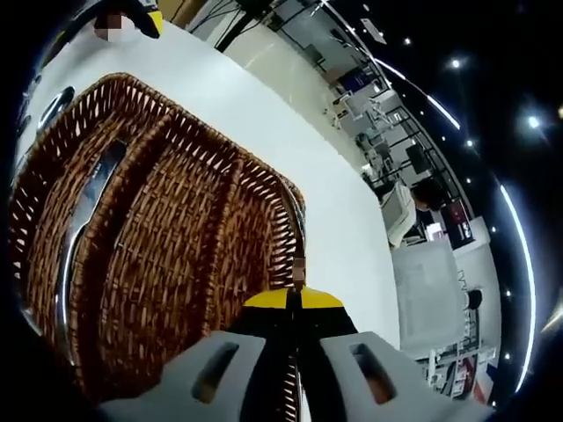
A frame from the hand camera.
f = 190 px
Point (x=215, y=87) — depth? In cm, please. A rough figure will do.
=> 25 centimeters
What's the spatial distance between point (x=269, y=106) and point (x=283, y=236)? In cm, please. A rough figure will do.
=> 29 centimeters
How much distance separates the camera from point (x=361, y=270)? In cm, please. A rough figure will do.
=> 38 centimeters
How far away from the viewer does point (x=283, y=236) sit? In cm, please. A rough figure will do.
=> 21 centimeters
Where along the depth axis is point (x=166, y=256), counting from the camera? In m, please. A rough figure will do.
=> 0.12 meters
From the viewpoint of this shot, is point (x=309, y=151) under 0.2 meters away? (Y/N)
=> N
